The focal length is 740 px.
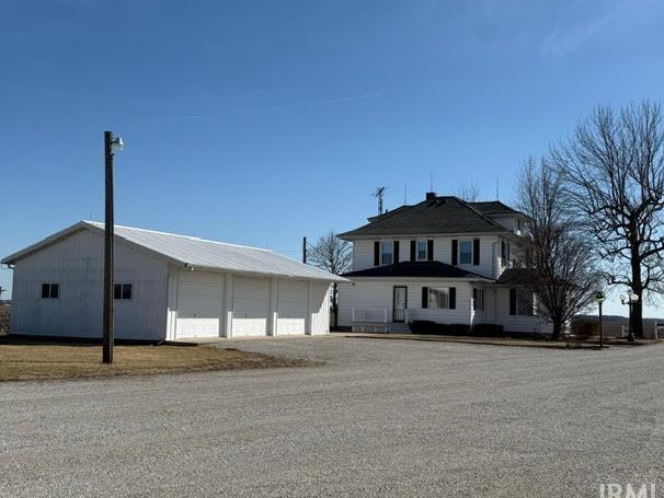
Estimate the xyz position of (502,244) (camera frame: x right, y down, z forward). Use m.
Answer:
(10.32, -0.26, 44.58)

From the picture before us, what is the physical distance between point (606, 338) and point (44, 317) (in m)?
30.6

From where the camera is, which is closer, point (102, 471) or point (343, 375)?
point (102, 471)

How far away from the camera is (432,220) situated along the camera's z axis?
46.3m

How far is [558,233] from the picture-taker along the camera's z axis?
39.9 metres

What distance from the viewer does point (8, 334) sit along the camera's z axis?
2979 cm

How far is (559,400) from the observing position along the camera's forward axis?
1300cm

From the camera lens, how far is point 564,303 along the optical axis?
3943cm

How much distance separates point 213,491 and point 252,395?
21.7 feet

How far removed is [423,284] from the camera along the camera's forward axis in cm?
4251

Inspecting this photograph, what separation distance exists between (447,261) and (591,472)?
37637 millimetres

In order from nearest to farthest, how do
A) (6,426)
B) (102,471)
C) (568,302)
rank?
(102,471) → (6,426) → (568,302)

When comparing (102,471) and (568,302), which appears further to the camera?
(568,302)

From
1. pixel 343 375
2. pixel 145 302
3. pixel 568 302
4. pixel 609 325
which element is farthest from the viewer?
pixel 609 325

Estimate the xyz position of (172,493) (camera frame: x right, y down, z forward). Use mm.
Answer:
(-1338, 2051, 6172)

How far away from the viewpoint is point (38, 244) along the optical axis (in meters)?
28.9

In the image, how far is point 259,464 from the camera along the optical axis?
23.9 feet

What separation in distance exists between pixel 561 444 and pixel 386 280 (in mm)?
34626

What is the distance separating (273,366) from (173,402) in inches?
306

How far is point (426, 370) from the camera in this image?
743 inches

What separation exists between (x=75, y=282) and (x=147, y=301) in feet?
11.9

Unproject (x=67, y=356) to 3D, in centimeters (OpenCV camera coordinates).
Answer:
(-709, 288, 1974)

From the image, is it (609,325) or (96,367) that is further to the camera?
(609,325)
